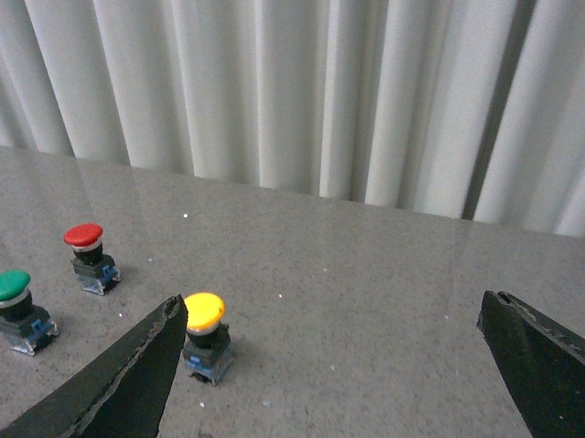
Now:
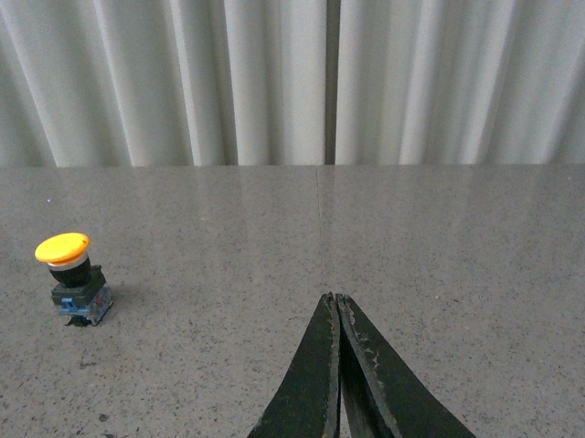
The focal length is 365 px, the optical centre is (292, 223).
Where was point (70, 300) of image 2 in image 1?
[198, 360]
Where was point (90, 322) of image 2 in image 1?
[210, 381]
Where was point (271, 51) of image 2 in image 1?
[426, 89]
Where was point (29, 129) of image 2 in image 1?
[176, 137]
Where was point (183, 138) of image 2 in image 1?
[312, 164]
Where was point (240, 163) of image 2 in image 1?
[367, 202]
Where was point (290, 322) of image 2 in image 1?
out of view
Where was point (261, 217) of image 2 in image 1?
[388, 281]
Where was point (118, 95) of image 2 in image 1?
[260, 119]
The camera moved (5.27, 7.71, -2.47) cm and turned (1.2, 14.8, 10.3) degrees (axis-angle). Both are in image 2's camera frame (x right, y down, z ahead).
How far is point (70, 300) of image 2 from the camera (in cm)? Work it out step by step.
Same point in image 1: (198, 360)
Lens distortion: small
With the camera's turn undone = (198, 360) rotated by (-1.2, -14.8, -10.3) degrees = (118, 408)
Disparity in y = 408 - 300 = 108 px
Pixels from centre = 408 - 223 = 185 px
Depth = (focal length * move down - pixels from centre * move ahead) / disparity = (365 * 7.71 - 185 * (-2.47)) / 108 = (2814.15 - (-456.95)) / 108 = 3271.1 / 108 = 30.3 cm
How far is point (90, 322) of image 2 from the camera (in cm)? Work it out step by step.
Same point in image 1: (210, 381)
Lens distortion: small
With the camera's turn undone = (210, 381) rotated by (-1.2, -14.8, -10.3) degrees = (136, 427)
Disparity in y = 427 - 322 = 105 px
Pixels from centre = 427 - 223 = 204 px
Depth = (focal length * move down - pixels from centre * move ahead) / disparity = (365 * 7.71 - 204 * (-2.47)) / 105 = (2814.15 - (-503.88)) / 105 = 3318.03 / 105 = 31.6 cm
